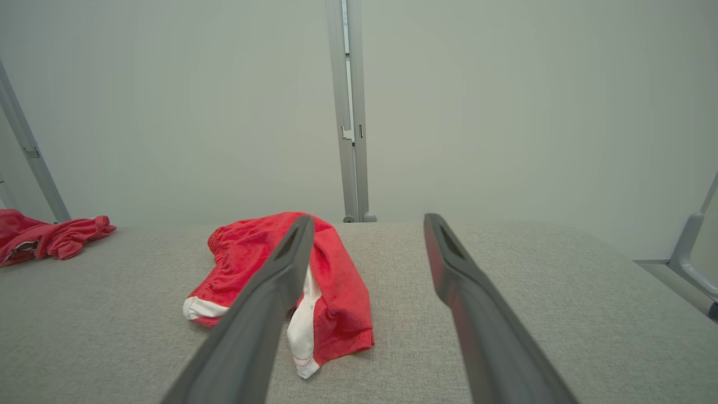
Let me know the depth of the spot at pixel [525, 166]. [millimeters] 734 millimeters
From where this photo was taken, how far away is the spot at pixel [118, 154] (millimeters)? 813 millimeters
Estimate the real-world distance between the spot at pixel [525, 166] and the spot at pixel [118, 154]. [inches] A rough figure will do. 46 inches
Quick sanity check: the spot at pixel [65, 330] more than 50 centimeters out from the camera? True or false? false
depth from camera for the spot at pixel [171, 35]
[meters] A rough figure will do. 0.68 meters
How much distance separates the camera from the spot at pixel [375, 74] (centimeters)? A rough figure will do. 69 centimeters
